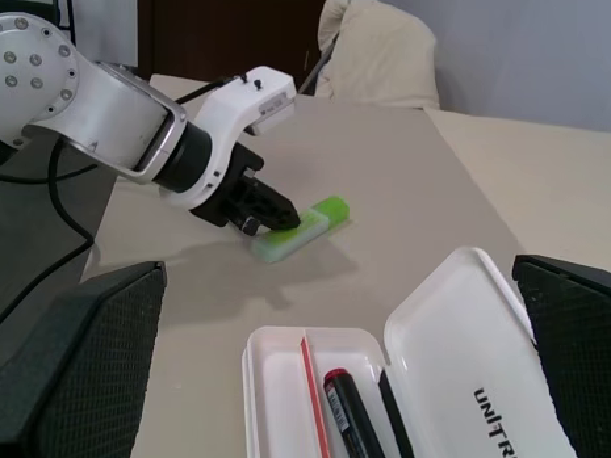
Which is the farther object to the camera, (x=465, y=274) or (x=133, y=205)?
(x=133, y=205)

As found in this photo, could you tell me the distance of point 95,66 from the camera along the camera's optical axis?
287mm

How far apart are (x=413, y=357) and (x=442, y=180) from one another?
1.116ft

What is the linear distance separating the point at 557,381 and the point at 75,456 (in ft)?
0.245

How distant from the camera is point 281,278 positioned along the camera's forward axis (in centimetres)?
42.0

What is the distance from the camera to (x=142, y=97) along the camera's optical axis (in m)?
0.302

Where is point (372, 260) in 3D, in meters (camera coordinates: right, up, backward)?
(0.059, -0.028, -0.456)

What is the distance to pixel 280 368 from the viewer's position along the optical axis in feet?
1.096

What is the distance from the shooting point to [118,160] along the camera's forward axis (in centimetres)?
30.9

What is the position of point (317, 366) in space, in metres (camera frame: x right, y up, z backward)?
(0.008, -0.091, -0.340)

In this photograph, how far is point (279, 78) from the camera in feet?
1.221

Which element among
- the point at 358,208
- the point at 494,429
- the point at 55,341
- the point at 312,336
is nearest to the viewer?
the point at 55,341

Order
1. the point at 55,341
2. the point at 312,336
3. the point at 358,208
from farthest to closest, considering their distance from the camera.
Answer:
1. the point at 358,208
2. the point at 312,336
3. the point at 55,341

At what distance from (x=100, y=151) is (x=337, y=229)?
24.5 cm

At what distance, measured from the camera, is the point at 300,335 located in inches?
13.67

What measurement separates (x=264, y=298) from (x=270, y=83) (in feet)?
0.524

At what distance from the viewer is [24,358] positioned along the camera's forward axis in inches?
2.46

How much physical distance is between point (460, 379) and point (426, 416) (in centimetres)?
3.3

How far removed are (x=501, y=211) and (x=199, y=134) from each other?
1.239ft

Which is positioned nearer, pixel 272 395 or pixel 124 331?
pixel 124 331

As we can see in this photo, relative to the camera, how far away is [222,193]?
367 mm

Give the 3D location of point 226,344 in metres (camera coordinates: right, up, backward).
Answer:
(-0.054, -0.080, -0.356)

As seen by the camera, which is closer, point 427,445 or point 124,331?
point 124,331
